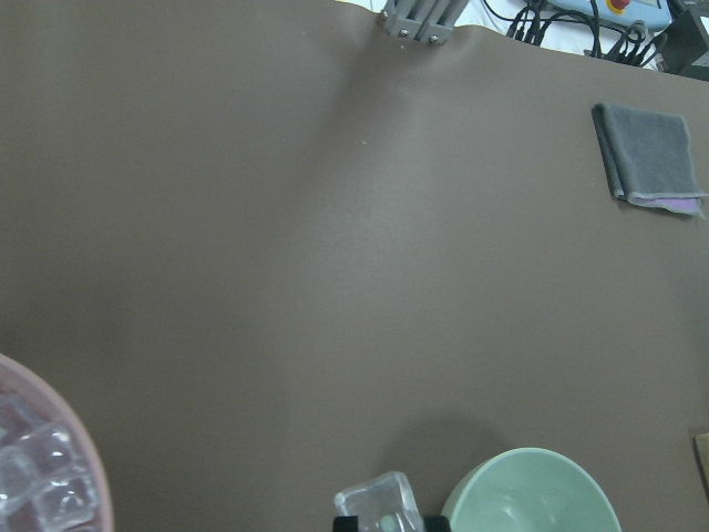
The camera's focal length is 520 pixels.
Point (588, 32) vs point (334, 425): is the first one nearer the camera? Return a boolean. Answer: False
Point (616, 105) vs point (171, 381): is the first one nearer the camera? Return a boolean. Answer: False
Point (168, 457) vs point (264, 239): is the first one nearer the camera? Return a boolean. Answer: True
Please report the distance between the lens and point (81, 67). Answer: 39.6cm.
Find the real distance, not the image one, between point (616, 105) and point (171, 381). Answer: 53.8cm.
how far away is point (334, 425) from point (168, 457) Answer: 11.0cm.
